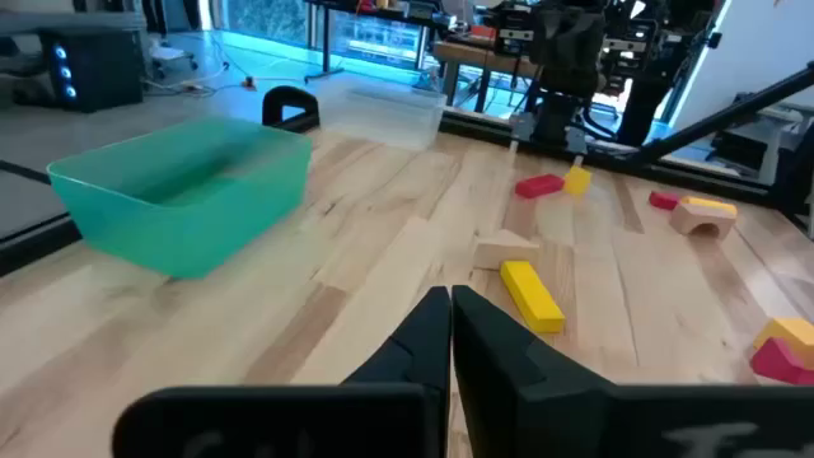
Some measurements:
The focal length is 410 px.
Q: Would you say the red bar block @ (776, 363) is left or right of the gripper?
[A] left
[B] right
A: [B]
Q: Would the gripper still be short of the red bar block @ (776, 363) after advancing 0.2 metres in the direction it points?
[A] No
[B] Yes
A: [A]
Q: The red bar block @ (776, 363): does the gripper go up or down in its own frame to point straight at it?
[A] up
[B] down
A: [B]
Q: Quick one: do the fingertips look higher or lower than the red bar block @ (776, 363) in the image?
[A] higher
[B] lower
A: [A]
